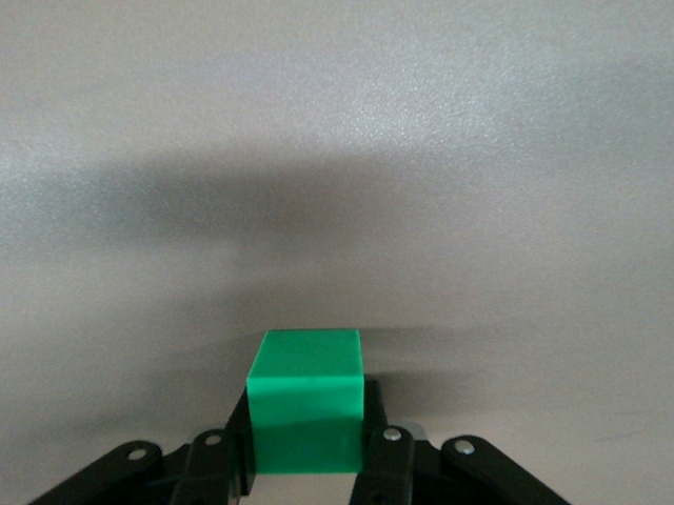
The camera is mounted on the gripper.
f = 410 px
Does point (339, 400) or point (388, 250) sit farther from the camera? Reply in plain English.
Point (388, 250) is further away.

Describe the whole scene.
A black two-fingered gripper reaches in from the bottom of the picture, with a plain green block between its fingers. Behind it is a smooth, pale grey surface with soft shadows and a shiny patch of reflected light towards the top. Nothing else is on the surface.

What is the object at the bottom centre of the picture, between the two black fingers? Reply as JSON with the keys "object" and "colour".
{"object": "block", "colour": "green"}

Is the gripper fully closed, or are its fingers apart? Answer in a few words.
Partly open, fingers apart

